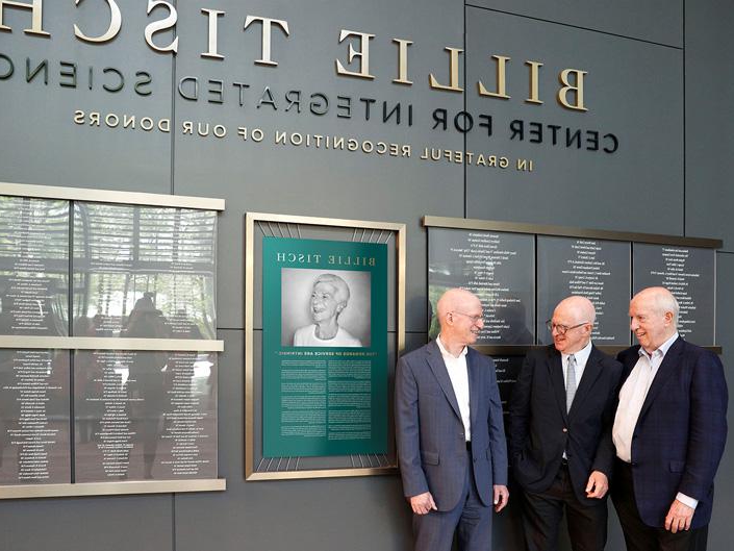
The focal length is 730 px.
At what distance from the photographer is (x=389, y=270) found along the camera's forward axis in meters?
3.97

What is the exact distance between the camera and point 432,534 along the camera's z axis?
3567 millimetres

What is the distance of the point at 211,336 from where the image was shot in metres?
3.60

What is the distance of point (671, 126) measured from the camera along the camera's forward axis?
15.3 ft

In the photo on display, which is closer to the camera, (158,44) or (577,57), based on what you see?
(158,44)

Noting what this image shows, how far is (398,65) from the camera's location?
406cm

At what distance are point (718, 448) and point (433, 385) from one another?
1.34m

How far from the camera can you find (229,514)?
3.64 meters

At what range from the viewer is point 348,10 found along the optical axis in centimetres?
397

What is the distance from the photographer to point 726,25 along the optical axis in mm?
4883

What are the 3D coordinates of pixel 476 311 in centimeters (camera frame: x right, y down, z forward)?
(55, 18, 365)

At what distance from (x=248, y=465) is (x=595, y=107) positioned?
9.66ft

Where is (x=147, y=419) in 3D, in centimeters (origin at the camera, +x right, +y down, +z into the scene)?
(-104, 68, 349)

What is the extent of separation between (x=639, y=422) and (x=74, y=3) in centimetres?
335

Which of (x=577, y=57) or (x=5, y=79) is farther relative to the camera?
(x=577, y=57)

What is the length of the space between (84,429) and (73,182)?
1.15 meters

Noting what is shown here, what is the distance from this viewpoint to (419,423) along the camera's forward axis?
362cm

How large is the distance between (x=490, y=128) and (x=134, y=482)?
2685mm

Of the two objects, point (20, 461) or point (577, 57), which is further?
point (577, 57)

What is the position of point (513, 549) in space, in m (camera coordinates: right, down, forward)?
(0.84, 1.57, 4.18)

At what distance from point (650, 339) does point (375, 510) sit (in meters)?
1.68
